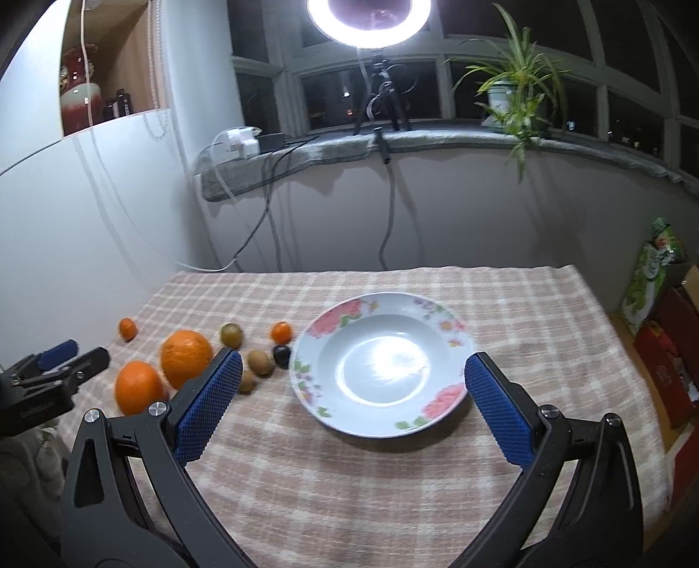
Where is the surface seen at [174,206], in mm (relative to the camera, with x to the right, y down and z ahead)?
(-427, -168, 531)

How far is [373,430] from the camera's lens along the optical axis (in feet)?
0.60

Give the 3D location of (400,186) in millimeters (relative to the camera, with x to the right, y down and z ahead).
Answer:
(94, -173, 491)

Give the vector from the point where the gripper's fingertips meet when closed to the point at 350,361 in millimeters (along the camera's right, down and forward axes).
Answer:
(-3, 54, 146)

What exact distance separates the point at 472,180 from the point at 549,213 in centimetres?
19.1

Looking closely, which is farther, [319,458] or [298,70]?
[298,70]

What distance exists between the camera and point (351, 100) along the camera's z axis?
1.08 meters

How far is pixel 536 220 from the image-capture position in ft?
1.50

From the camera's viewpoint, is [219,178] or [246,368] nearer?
[246,368]

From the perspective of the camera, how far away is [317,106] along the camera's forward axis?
1121mm

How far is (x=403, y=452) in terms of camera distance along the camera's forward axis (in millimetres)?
184

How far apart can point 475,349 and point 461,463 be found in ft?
0.34

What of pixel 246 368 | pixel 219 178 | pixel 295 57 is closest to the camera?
pixel 246 368

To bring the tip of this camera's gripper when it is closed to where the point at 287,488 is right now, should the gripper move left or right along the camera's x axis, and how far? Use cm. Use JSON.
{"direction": "left", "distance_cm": 5.4}

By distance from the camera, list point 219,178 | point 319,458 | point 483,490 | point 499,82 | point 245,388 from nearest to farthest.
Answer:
point 483,490
point 319,458
point 245,388
point 499,82
point 219,178

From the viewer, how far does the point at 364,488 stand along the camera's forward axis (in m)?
0.16

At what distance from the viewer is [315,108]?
1127 mm

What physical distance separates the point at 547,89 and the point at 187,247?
86.0 centimetres

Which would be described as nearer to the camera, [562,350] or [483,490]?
[483,490]

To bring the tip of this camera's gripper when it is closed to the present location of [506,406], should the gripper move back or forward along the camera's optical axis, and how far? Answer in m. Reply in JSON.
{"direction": "back", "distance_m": 0.060}

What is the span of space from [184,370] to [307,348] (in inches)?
5.35

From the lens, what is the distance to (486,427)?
185 mm

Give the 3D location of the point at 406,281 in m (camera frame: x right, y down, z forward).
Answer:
(0.080, 0.008, 0.390)

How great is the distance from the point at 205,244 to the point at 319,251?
1.064ft

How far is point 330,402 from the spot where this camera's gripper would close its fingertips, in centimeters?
12.0

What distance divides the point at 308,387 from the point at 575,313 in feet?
1.13

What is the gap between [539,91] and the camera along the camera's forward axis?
30.1cm
